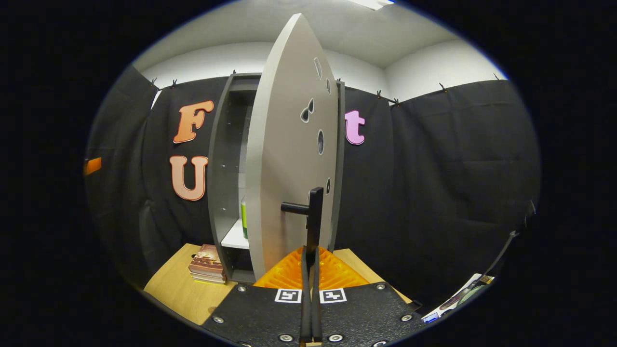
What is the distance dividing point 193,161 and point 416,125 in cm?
46.0

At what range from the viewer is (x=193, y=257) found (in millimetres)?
172

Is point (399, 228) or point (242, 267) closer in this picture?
point (242, 267)

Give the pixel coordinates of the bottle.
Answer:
(244, 219)

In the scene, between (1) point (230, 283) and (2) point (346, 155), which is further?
(2) point (346, 155)

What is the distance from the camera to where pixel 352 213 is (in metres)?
0.303

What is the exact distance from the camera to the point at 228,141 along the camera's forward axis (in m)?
0.137

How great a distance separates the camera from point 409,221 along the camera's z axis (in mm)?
268

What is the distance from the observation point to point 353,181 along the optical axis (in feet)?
0.979

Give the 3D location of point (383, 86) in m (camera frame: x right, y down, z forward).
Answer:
(0.298, -0.410, 0.468)

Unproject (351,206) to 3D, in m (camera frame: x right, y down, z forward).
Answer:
(0.085, 0.068, 0.301)

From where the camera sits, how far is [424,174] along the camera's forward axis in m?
0.250

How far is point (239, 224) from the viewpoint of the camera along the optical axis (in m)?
0.172

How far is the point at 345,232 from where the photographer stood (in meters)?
0.302

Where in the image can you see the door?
(284,159)

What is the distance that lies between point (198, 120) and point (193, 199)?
0.165 metres

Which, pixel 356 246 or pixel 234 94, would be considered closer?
pixel 234 94

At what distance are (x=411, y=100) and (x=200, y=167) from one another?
19.00 inches

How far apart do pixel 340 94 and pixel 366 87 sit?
1.524 feet
